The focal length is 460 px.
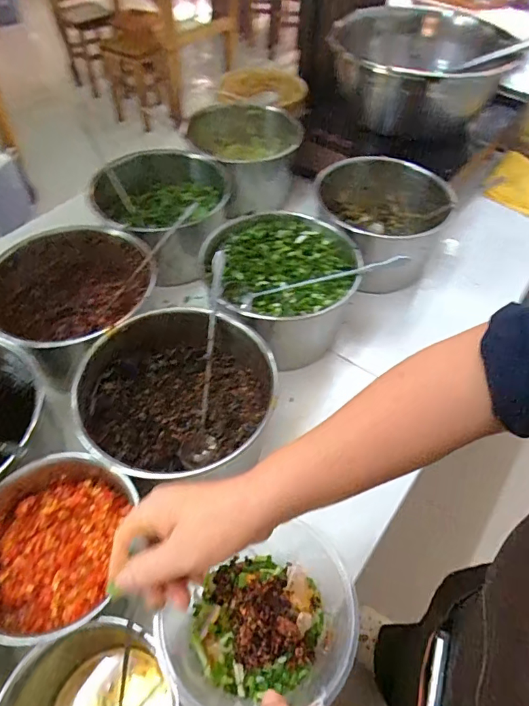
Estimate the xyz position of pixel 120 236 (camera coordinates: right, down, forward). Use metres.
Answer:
(-0.205, -0.165, 0.652)

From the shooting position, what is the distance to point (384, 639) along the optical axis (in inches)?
40.01

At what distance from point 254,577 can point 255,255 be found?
0.438 meters

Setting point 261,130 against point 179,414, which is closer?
point 179,414

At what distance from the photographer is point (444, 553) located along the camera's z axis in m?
1.094

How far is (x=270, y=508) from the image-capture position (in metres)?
0.317

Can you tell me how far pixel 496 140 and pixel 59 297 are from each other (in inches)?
38.12

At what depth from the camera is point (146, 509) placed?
1.104 feet

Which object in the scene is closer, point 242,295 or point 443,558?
point 242,295

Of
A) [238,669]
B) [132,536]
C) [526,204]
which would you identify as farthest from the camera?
[526,204]

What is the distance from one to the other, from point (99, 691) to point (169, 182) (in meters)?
0.725

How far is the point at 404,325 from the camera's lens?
0.755 metres

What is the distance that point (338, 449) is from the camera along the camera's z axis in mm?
321

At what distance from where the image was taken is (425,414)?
0.314 m

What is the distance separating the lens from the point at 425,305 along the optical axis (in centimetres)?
74.7

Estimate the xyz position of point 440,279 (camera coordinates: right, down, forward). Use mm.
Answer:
(279, -117, 730)

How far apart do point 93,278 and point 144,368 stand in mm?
212

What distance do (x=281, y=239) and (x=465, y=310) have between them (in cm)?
33.6

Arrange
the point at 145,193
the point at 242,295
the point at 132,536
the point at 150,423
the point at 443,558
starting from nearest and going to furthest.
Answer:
1. the point at 132,536
2. the point at 150,423
3. the point at 242,295
4. the point at 145,193
5. the point at 443,558

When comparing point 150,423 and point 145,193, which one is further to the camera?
point 145,193

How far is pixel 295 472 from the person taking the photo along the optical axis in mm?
321

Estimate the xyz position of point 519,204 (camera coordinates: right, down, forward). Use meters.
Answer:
(0.509, -0.297, 0.916)

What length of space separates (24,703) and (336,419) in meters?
0.381
